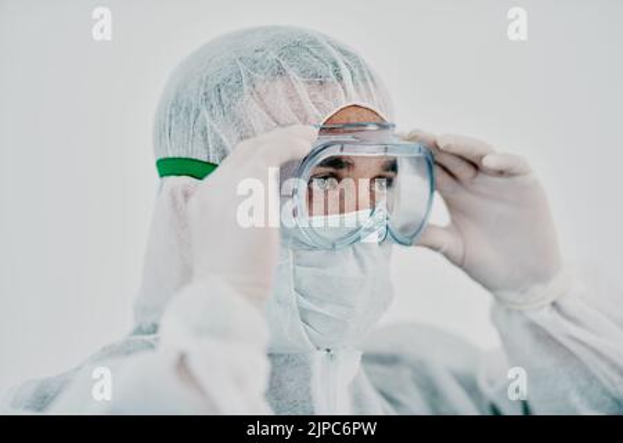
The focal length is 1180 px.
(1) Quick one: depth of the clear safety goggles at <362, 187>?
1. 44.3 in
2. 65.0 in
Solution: 1. 44.3 in
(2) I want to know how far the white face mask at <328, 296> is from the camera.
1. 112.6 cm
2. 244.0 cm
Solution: 1. 112.6 cm
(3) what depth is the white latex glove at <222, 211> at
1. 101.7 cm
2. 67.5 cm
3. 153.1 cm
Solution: 1. 101.7 cm
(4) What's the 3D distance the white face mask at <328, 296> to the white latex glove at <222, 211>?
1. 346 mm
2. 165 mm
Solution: 2. 165 mm
